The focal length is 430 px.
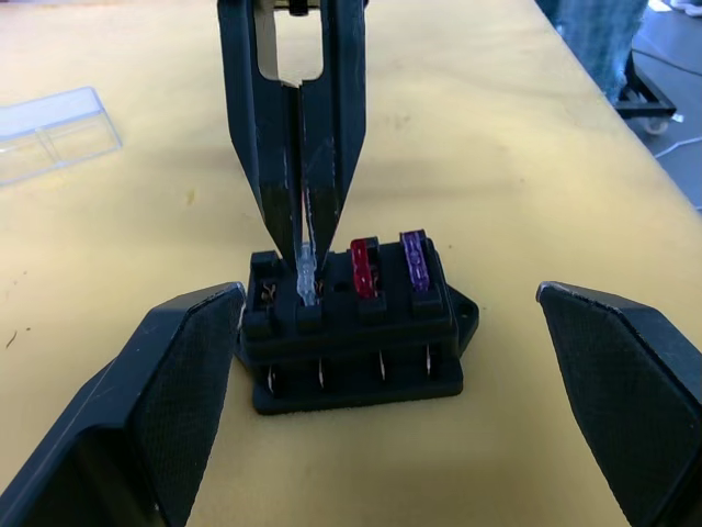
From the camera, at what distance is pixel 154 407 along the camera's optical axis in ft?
0.198

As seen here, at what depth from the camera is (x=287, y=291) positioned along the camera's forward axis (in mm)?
127

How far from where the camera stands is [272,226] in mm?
118

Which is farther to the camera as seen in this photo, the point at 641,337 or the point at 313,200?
the point at 313,200

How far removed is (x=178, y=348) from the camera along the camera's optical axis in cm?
6.8

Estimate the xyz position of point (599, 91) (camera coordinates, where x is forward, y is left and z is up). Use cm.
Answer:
(25.6, -14.9, 10.2)

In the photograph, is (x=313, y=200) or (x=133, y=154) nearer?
(x=313, y=200)

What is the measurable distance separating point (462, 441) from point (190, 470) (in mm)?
75

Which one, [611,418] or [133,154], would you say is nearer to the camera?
[611,418]

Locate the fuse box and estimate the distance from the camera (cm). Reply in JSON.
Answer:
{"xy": [358, 320], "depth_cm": 11.9}

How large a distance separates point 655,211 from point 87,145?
10.77 inches

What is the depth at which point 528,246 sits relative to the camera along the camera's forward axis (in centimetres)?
16.8

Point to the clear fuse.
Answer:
[304, 275]

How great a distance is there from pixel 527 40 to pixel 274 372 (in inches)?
11.89

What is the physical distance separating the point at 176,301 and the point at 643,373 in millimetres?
82

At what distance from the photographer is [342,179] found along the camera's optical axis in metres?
0.111

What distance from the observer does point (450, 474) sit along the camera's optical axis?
0.110 m

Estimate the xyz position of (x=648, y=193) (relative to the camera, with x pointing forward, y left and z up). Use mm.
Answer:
(191, -134, 30)

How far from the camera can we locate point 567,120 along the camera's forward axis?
0.234m
